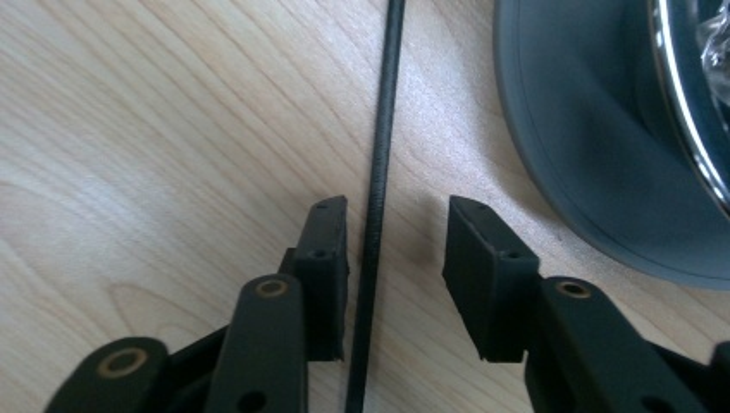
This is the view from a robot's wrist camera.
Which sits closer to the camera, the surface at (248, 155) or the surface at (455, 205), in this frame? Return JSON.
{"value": "surface at (455, 205)"}
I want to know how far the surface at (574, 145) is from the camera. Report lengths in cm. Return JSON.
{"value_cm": 11}
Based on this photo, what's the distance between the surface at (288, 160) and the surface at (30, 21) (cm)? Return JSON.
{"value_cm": 8}
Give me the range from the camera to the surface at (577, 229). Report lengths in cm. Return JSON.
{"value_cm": 12}
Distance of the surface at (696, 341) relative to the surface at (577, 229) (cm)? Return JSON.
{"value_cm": 6}
